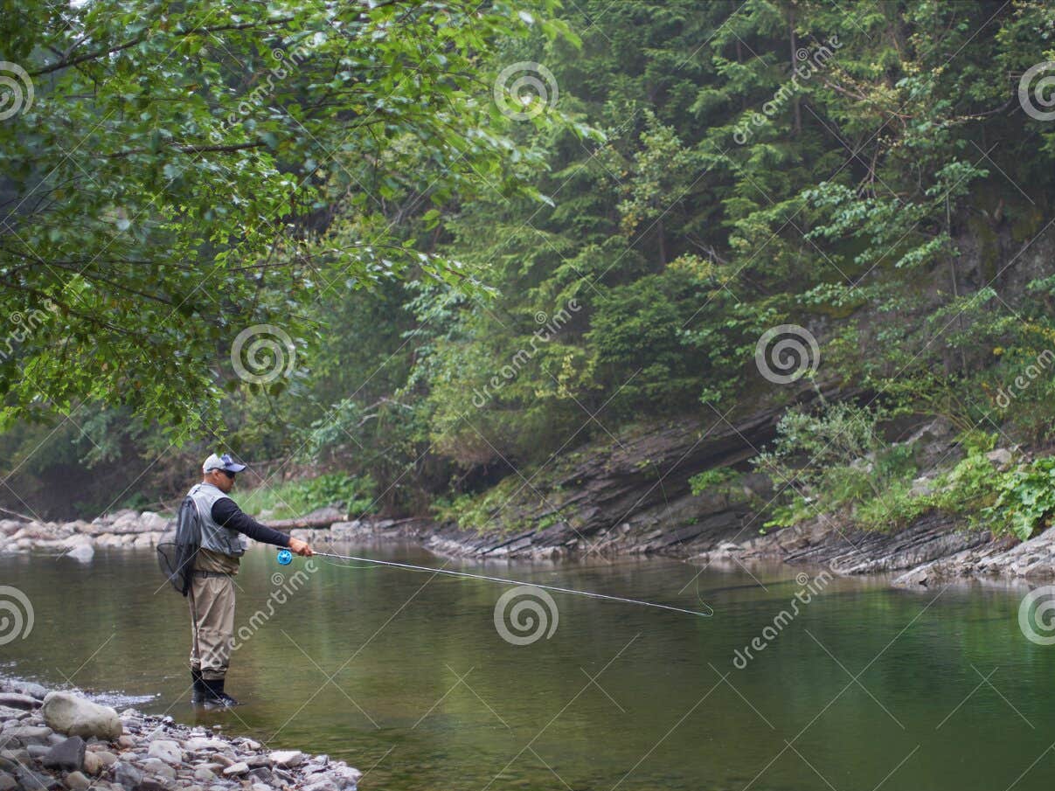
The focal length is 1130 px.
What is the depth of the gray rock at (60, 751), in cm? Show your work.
Endpoints: (40, 759), (84, 759)
Real size ≈ 23.7 cm
Size in pixels = 84 − 40 = 44 px
Depth = focal length × real size / size in pixels = 1130 × 23.7 / 44 = 608.7 cm
